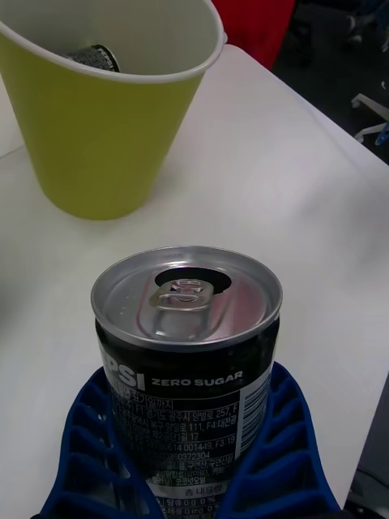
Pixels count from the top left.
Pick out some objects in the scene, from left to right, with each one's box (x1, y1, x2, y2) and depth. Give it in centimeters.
1. yellow-green bucket: [0, 0, 224, 220]; 28.3 cm
2. red chair: [212, 0, 294, 70]; 76.7 cm

